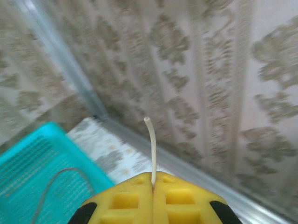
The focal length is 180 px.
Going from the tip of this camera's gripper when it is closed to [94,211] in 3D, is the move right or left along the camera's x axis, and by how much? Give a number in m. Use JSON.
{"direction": "left", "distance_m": 0.019}

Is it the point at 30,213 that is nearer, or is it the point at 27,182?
the point at 30,213

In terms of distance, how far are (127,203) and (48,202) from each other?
48.8 cm

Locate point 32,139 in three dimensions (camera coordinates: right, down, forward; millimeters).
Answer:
(-322, 76, 492)

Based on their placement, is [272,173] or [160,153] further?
[160,153]

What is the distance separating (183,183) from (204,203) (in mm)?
15

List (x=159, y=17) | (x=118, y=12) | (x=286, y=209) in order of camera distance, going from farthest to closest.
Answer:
1. (x=286, y=209)
2. (x=118, y=12)
3. (x=159, y=17)

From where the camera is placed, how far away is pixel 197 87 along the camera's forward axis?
264 mm

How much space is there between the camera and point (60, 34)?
0.466 m

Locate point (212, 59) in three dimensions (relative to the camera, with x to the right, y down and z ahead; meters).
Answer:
(0.074, -0.062, 0.216)

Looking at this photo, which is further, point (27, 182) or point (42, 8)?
point (27, 182)

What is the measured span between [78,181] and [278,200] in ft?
1.452

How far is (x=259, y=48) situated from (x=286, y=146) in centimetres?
13.7

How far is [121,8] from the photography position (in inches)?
10.18

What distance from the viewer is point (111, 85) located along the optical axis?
47.1 centimetres

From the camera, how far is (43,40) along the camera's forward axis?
1.588ft

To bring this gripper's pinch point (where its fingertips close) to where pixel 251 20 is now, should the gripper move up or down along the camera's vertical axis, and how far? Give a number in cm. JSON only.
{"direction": "up", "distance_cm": 11.7}

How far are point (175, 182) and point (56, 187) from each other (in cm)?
50.0

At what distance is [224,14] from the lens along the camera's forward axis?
17.4 centimetres

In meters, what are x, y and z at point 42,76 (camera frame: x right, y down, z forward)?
(-0.312, -0.101, 0.521)

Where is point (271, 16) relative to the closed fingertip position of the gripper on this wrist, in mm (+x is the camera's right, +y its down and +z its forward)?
(101, -115, 57)

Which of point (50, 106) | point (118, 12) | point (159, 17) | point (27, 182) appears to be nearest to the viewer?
point (159, 17)

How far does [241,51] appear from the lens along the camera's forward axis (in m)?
0.187

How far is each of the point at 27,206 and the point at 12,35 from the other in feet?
1.407

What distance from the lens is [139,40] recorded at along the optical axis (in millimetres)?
281

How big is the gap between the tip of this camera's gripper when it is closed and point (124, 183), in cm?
2.0

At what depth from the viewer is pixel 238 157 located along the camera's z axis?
1.029ft
